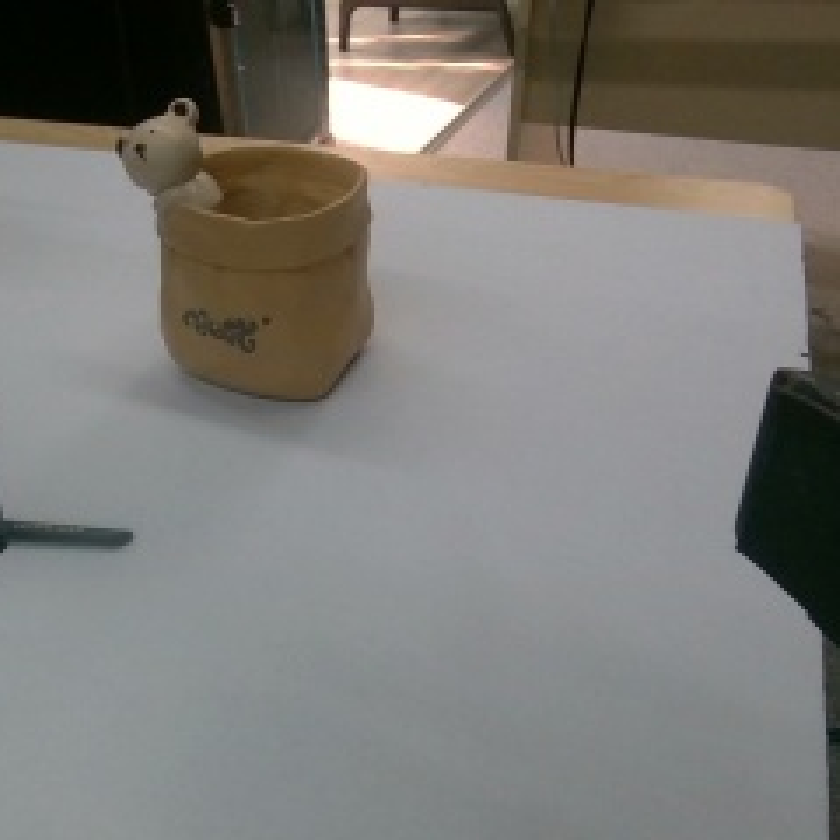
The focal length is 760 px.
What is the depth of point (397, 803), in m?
0.174
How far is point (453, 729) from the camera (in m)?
0.187
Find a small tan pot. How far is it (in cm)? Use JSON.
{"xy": [264, 295], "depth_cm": 26.8}
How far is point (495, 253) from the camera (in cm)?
38.2
